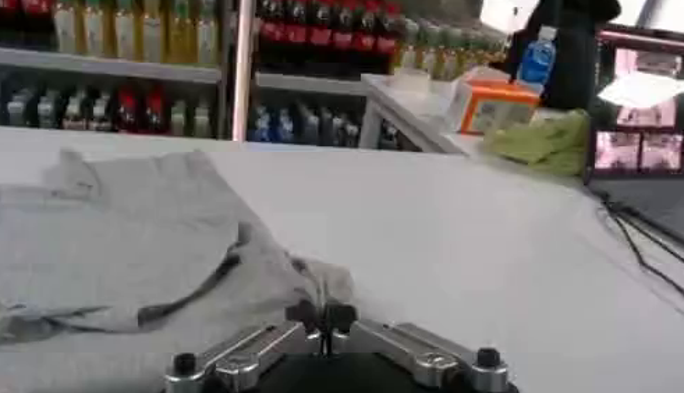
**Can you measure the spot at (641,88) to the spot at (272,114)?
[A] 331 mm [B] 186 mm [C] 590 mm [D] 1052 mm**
D

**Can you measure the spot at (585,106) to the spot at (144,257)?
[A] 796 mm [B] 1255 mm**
B

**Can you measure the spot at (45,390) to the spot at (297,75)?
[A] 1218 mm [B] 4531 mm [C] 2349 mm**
A

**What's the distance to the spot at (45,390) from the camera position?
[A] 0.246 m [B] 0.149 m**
A

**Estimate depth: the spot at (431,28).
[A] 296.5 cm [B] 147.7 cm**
B

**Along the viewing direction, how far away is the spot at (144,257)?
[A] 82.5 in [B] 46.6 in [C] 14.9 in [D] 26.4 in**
C

